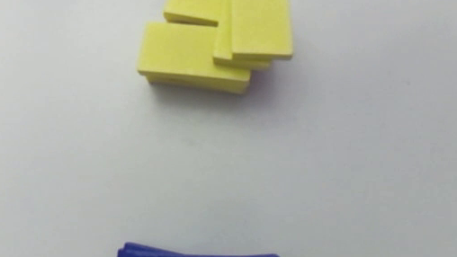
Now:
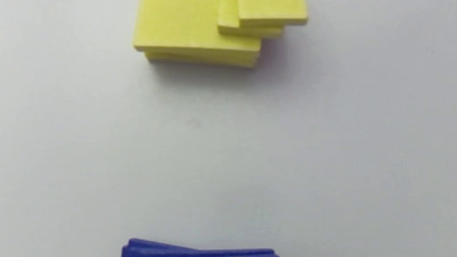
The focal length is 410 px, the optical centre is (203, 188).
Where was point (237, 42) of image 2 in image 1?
[230, 72]
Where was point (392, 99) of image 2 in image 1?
[367, 126]
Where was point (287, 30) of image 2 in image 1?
[274, 63]
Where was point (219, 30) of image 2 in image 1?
[214, 60]
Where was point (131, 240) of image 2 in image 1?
[127, 244]
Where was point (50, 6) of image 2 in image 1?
[61, 25]
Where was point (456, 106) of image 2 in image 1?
[427, 134]
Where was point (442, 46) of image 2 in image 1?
[417, 79]
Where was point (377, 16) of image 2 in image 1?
[358, 50]
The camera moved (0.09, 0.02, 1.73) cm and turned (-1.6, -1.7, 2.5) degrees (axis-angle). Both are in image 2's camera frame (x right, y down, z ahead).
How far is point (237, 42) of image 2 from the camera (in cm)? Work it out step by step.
In image 1: (230, 72)
Lens distortion: too large to triangulate
Depth ≈ 12.6 cm
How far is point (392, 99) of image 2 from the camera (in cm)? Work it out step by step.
In image 1: (367, 126)
Lens distortion: too large to triangulate
Depth ≈ 14.1 cm
